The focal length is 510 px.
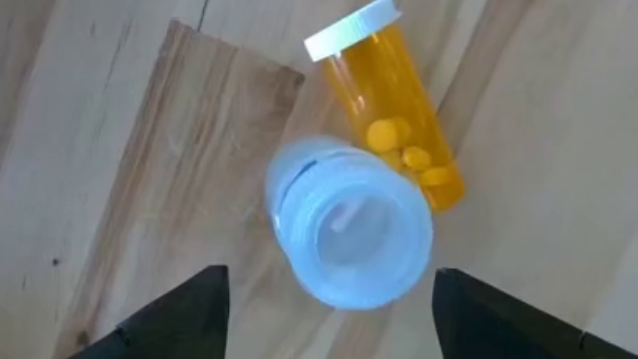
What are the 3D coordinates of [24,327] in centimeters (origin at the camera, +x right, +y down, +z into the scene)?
(-9.6, 4.8, 15.7)

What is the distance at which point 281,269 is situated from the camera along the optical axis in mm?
168

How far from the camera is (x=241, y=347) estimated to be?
0.171 m

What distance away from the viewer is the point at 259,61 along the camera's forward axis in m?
0.155

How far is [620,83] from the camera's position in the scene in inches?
6.88

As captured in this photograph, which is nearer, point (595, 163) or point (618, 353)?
point (618, 353)

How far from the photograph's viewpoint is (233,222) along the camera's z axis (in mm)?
162

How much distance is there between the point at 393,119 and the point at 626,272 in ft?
0.368

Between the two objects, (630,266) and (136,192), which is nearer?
(136,192)

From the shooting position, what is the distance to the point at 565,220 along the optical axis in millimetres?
181

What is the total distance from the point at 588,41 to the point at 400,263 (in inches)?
4.42

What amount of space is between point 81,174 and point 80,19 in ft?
0.148

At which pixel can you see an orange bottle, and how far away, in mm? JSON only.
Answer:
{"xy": [393, 105], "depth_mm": 148}

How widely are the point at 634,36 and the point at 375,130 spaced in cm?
9.5

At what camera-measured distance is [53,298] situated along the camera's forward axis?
15.7 centimetres

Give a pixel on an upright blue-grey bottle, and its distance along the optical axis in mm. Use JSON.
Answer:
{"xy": [350, 223], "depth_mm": 110}

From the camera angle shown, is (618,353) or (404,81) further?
(404,81)

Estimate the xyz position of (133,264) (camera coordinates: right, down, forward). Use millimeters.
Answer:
(-60, 27, 159)

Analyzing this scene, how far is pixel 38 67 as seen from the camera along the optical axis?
0.145m
